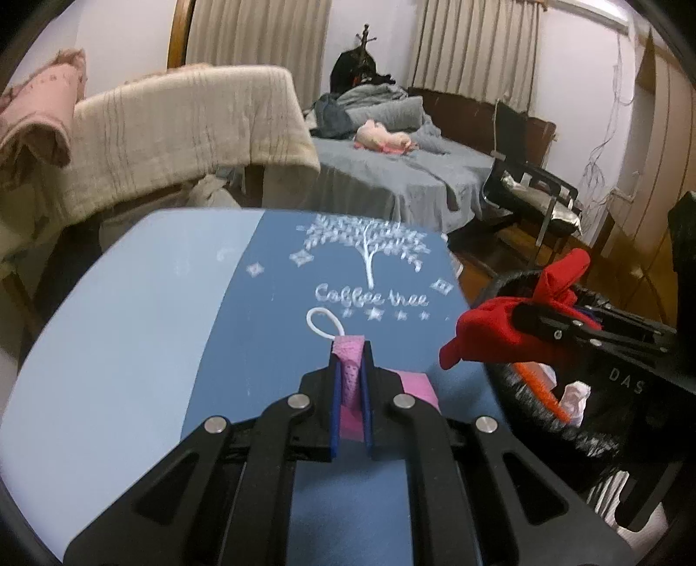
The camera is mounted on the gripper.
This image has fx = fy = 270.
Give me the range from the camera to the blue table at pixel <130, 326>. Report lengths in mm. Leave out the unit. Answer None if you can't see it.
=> 221
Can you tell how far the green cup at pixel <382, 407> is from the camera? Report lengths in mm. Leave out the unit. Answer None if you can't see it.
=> None
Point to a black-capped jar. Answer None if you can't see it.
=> None
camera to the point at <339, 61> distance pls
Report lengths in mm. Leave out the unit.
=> 2232
